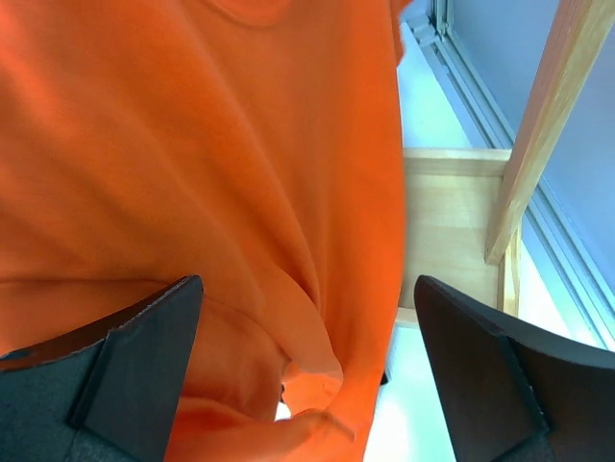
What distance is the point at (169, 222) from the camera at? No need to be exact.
5 in
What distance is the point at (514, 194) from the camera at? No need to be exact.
13 in
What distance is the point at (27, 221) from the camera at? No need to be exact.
4 in
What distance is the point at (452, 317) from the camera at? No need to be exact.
4 in
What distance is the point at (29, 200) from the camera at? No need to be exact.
4 in
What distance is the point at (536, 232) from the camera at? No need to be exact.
19 in
